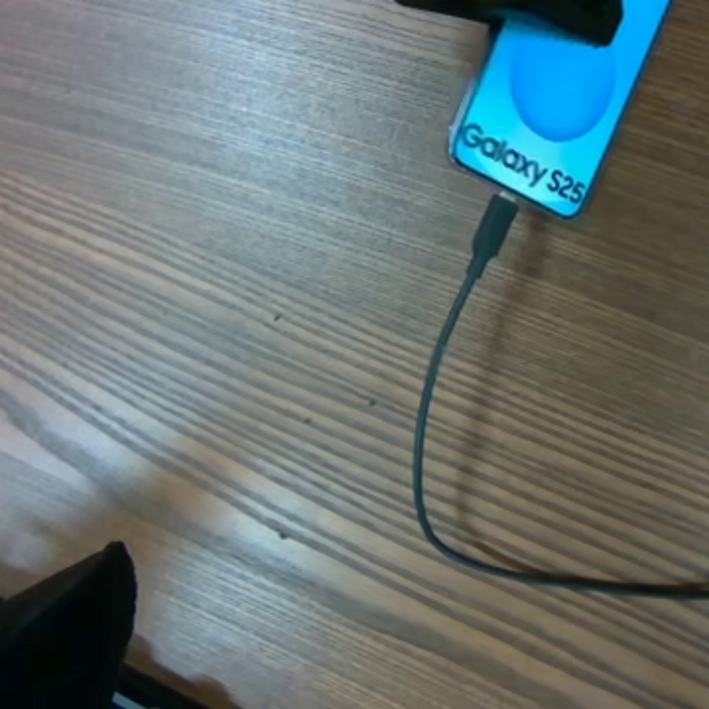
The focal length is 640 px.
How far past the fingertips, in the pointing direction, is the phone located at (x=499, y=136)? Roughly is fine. 20 centimetres
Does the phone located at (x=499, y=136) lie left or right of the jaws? right
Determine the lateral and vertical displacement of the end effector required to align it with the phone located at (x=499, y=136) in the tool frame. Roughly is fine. 2 centimetres right, then 4 centimetres up
